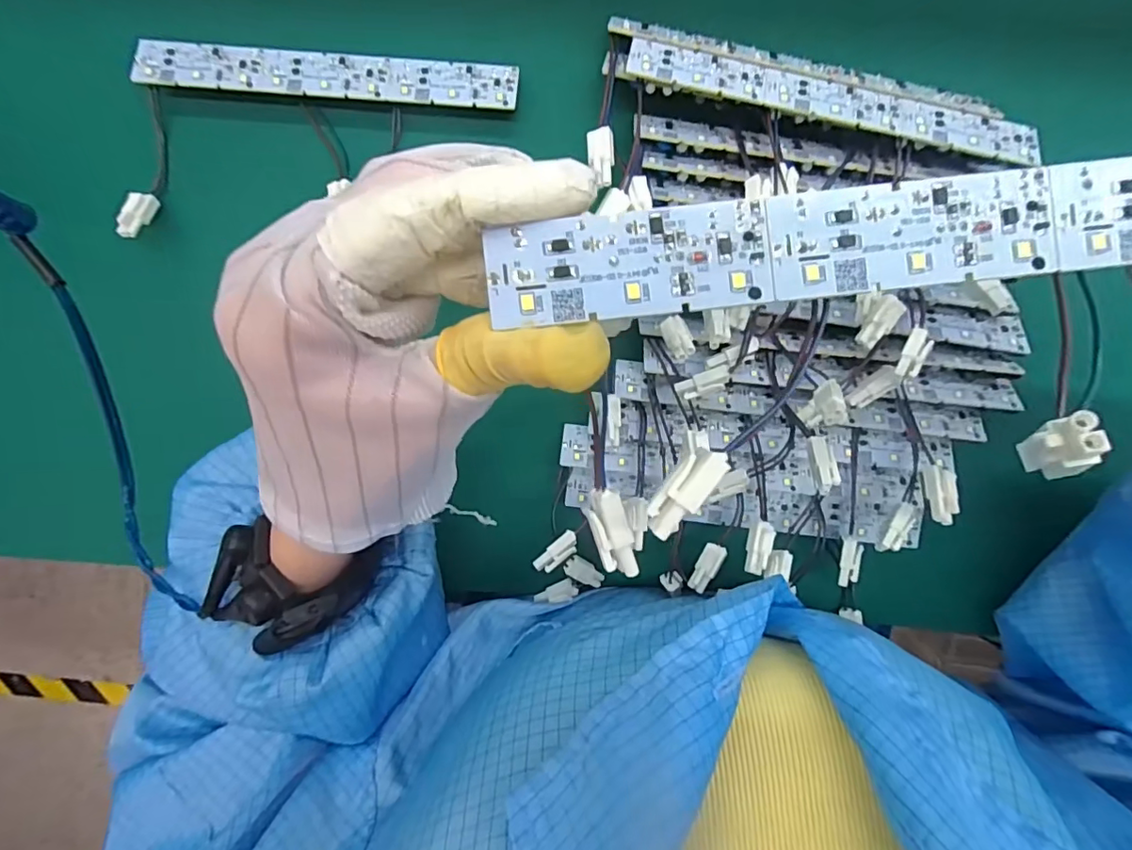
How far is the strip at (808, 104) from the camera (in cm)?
25.0
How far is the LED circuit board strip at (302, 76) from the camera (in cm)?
27.5
